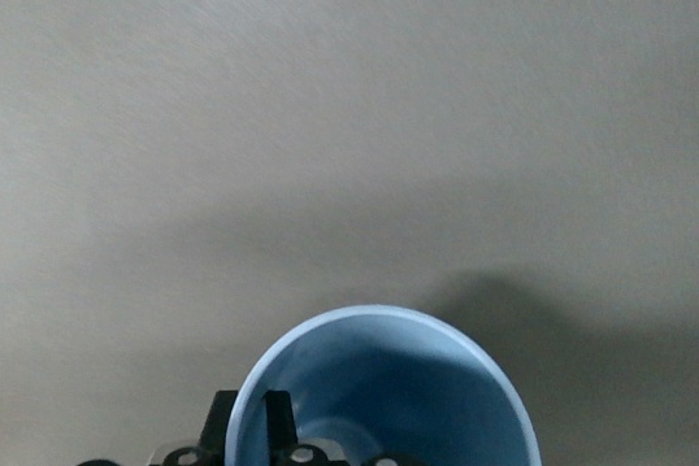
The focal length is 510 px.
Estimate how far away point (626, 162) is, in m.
0.14
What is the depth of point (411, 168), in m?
0.17
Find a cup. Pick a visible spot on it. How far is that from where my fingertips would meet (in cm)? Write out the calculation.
Where the fingertips would meet: pixel (255, 442), depth ≈ 16.4 cm
Cup: pixel (380, 379), depth ≈ 18.2 cm
Forward = object depth − fingertip depth = 18.2 − 16.4 = 1.8 cm
Right of the fingertips ≈ 4.4 cm
Down from the fingertips ≈ -1.6 cm
Straight-line distance = √(forward² + right² + down²) = √(1.8² + 4.4² + (-1.6)²) = 5.0 cm
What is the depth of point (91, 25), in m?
0.21
